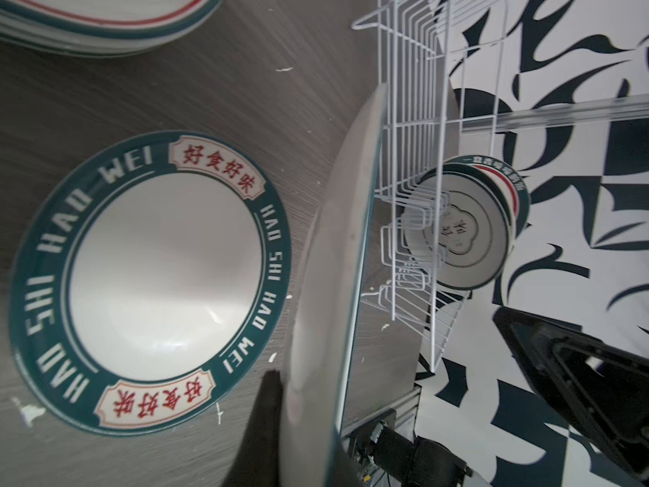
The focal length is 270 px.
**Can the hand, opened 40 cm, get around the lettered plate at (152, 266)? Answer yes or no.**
yes

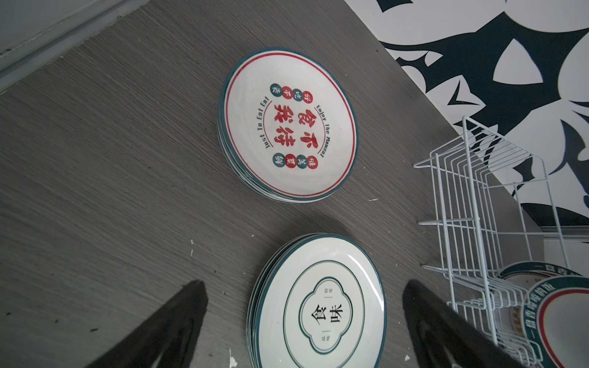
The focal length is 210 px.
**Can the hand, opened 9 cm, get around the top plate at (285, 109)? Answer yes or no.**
no

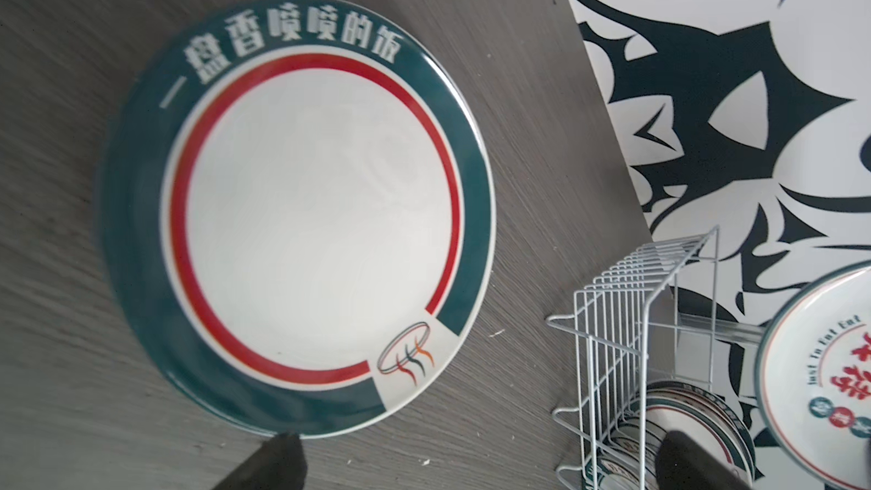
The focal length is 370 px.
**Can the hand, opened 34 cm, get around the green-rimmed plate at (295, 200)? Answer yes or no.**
yes

